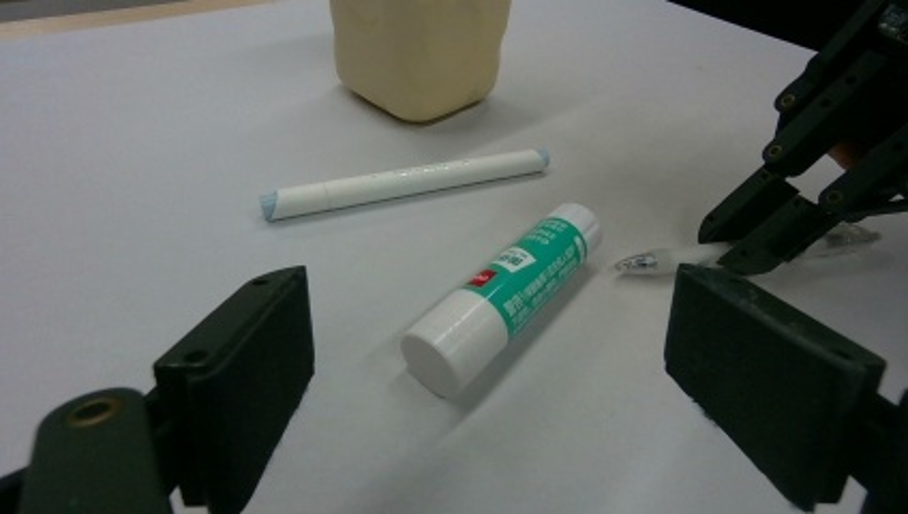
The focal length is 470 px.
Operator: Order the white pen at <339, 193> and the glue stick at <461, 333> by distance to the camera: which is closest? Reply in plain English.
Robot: Between the glue stick at <461, 333> and the white pen at <339, 193>, the nearer to the camera turns out to be the glue stick.
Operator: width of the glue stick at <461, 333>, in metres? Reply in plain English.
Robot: A gripper closing on the glue stick at <461, 333> needs an opening of about 0.023 m.
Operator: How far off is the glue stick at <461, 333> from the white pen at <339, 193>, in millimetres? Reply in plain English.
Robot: The straight-line distance between the white pen at <339, 193> and the glue stick at <461, 333> is 99 mm.
